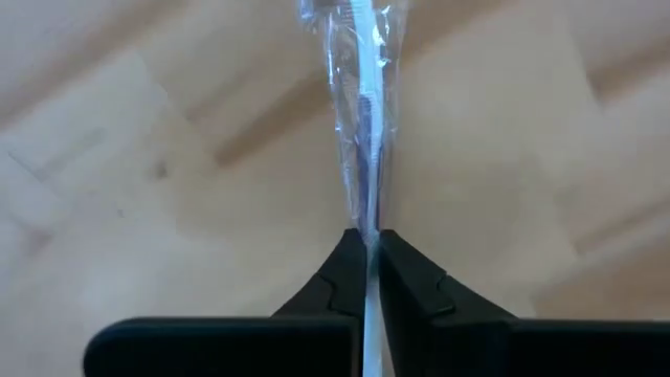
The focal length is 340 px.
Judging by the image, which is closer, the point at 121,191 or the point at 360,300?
the point at 360,300

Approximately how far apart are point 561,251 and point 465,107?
0.06m

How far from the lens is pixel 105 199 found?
3.99 inches

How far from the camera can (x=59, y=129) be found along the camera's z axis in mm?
95

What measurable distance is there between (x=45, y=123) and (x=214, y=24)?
5.5 cm

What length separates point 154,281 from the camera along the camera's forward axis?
110mm

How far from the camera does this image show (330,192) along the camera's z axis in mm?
105

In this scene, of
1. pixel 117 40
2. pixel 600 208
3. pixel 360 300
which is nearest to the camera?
pixel 360 300

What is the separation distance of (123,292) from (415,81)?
11.4 cm

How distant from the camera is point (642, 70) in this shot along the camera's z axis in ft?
0.32

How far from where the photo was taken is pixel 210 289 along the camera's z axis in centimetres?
11.2

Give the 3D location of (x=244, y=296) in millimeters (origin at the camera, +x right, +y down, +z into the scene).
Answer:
(-31, 35, 114)

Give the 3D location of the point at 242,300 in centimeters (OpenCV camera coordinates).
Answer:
(-3.2, 3.7, 11.4)

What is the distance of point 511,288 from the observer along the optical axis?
0.12 metres

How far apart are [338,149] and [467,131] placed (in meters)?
0.04

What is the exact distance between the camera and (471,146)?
0.10 metres

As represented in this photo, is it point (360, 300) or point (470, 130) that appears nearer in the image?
point (360, 300)
